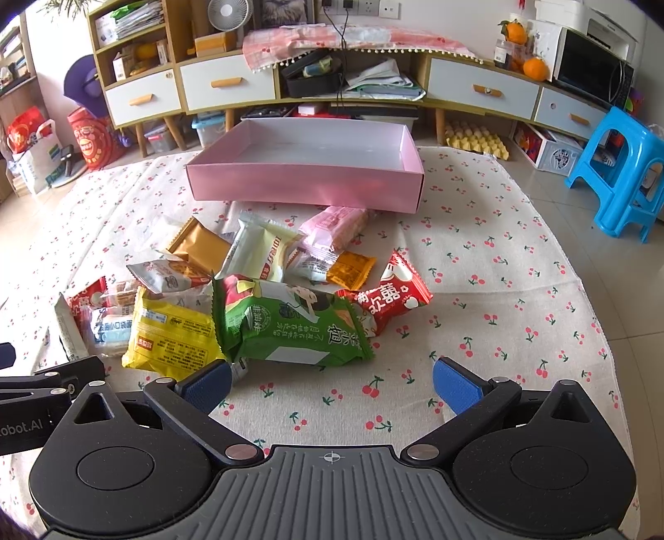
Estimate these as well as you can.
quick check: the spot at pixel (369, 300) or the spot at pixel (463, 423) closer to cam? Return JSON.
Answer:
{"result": "spot at pixel (463, 423)"}
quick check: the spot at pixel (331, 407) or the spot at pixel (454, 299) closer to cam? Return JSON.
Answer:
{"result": "spot at pixel (331, 407)"}
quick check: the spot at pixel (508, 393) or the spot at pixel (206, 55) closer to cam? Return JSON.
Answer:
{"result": "spot at pixel (508, 393)"}
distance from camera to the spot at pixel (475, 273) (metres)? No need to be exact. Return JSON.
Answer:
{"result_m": 0.28}
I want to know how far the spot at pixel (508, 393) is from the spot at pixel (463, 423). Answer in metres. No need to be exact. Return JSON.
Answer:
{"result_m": 0.02}
